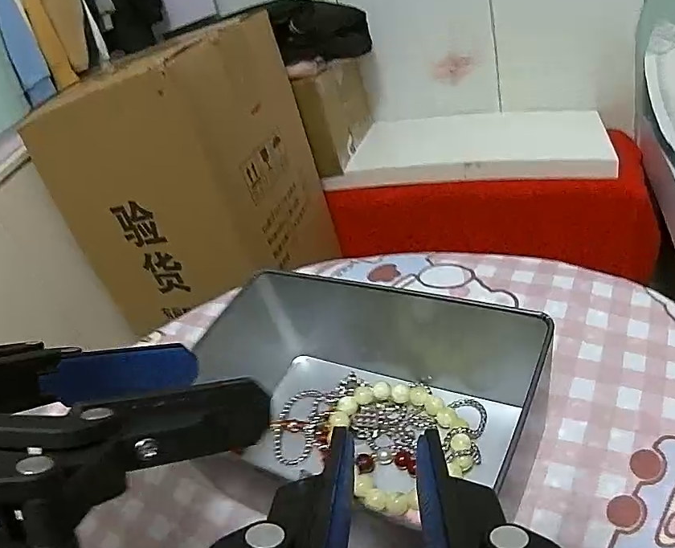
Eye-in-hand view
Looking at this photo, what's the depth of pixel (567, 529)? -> Its depth is about 16.6 centimetres.
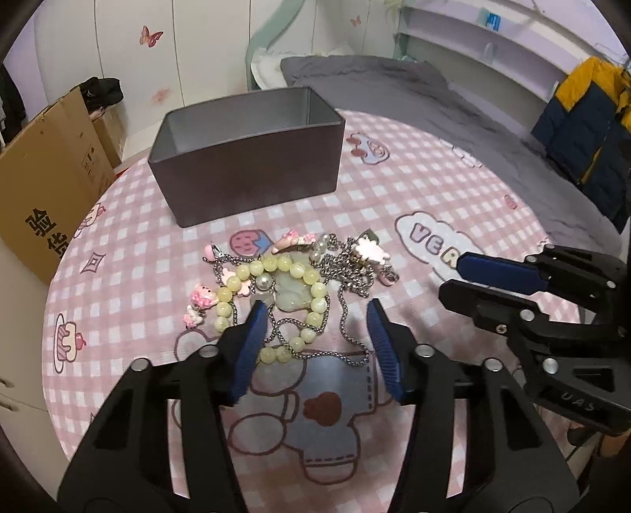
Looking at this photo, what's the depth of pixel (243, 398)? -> Its depth is about 11.1 centimetres.
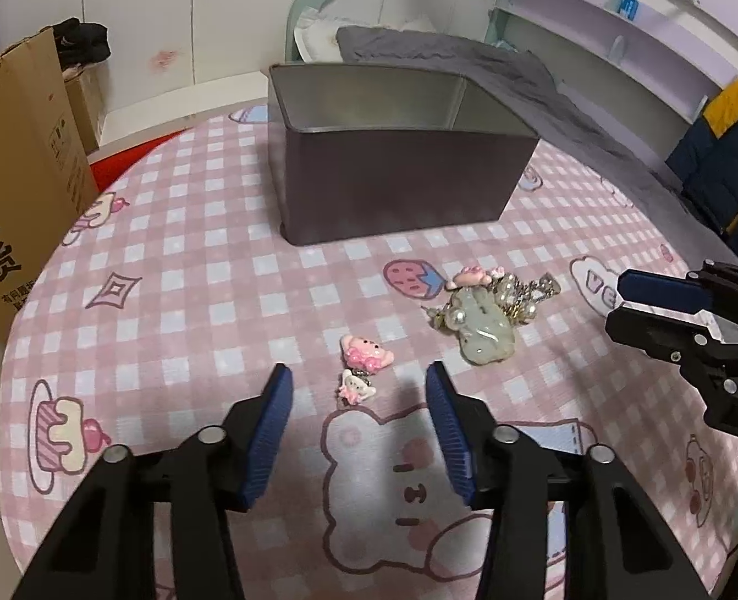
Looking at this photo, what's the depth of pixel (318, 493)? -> Its depth is about 10.8 centimetres.
